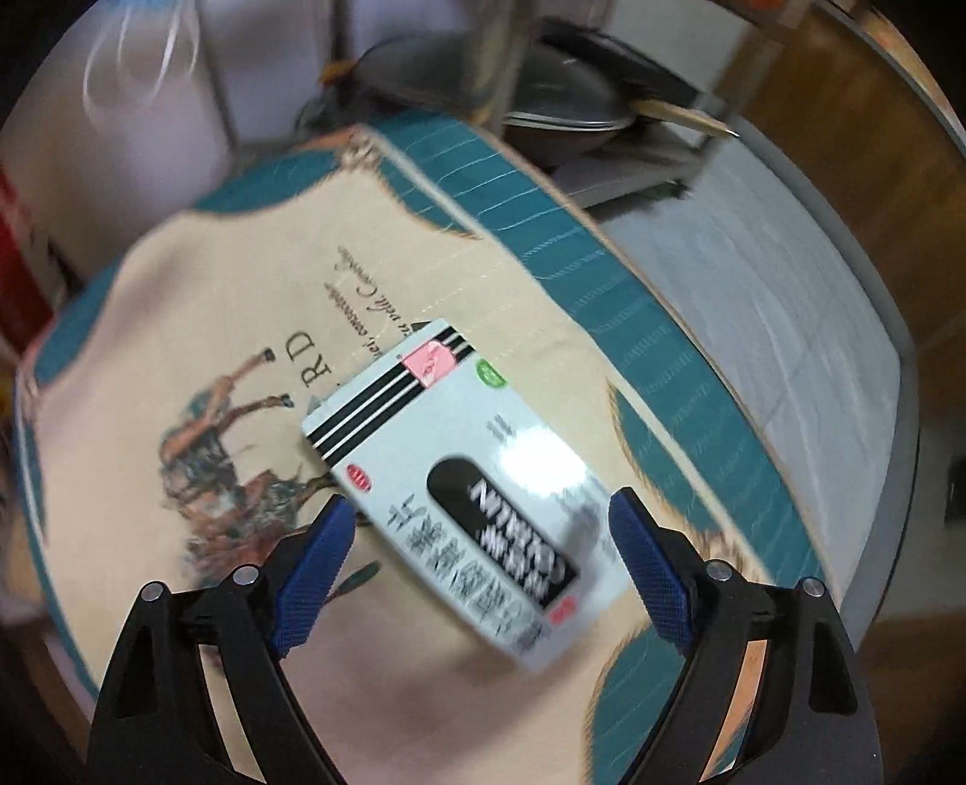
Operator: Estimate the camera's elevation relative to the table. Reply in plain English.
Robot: The camera is at 14.2 cm.
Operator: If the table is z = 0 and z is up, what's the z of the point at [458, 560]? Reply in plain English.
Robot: Its height is 1.7 cm.
